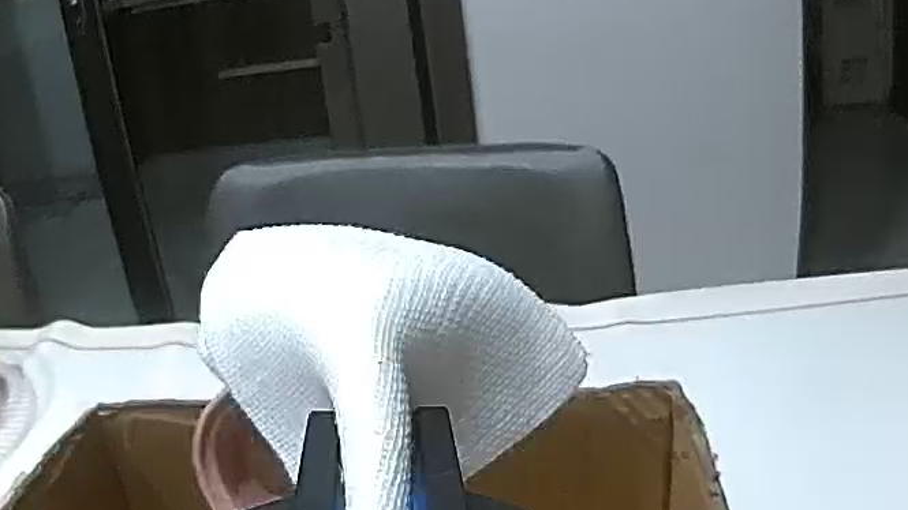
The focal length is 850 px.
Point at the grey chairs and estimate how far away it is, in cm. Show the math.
Location: (430, 202)
Edge pixels: (205, 224), (627, 224)
Size in the image = 627 - 205 = 422 px
Actual size ≈ 36.3 cm
Distance = focal length · actual size / size in the image = 850 · 36.3 / 422 = 73.1 cm
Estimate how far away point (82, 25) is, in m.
1.587
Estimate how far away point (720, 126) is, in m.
1.373
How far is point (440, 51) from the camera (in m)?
1.432
